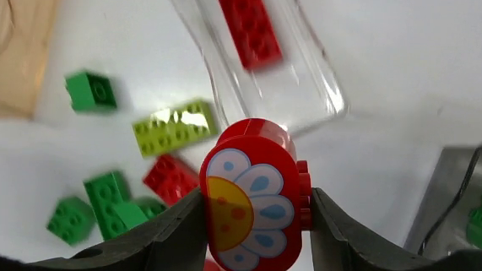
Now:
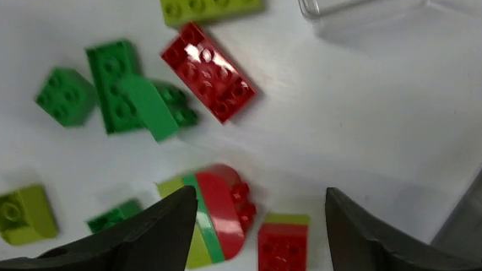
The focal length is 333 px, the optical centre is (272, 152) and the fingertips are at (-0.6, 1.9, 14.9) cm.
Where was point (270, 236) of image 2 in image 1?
out of view
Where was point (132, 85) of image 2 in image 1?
[122, 210]
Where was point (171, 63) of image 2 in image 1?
[151, 186]
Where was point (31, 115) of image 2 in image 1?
[44, 238]
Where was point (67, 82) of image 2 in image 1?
[71, 210]
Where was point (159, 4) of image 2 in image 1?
[136, 140]
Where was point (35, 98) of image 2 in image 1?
[46, 225]
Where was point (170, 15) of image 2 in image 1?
[145, 151]
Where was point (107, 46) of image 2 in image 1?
[100, 177]
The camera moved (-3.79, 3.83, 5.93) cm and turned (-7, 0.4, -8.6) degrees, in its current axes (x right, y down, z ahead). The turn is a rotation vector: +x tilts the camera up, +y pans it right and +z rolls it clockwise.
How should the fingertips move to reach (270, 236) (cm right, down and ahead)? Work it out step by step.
Match in image 1: out of view, so can't triangulate
Estimated depth ≈ 20.5 cm
Right of the camera = (x - centre x) * depth / focal length = (270 - 272) * 20.5 / 333 = -0.1 cm
Down from the camera = (y - centre y) * depth / focal length = (236 - 152) * 20.5 / 333 = 5.2 cm
From the fingertips = (right, down, depth) - fingertips = (-0.1, 5.2, 20.5) - (-0.6, 1.9, 14.9) = (0.5, 3.3, 5.6) cm
Between the fingers? no
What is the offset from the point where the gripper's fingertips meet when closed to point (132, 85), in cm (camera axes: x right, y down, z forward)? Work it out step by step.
Match in image 1: (122, 210)
Lens distortion: small
Corrected for the turn = (122, 210) rotated by (7, -0.4, 8.6) degrees = (117, 146)
Parallax in y = 146 - 85 = 61 px
Pixels from centre = 146 - 152 = -6 px
Depth = (focal length * move down - pixels from centre * move ahead) / parallax = (333 * 3.83 - (-6) * 5.93) / 61 = (1275.39 - (-35.58)) / 61 = 1310.97 / 61 = 21.5 cm
Right of the camera = (x - centre x) * depth / focal length = (132 - 272) * 21.5 / 333 = -9.0 cm
Down from the camera = (y - centre y) * depth / focal length = (85 - 152) * 21.5 / 333 = -4.3 cm
From the fingertips = (right, down, depth) - fingertips = (-9.0, -4.3, 21.5) - (-0.6, 1.9, 14.9) = (-8.4, -6.2, 6.6) cm
Between the fingers? no
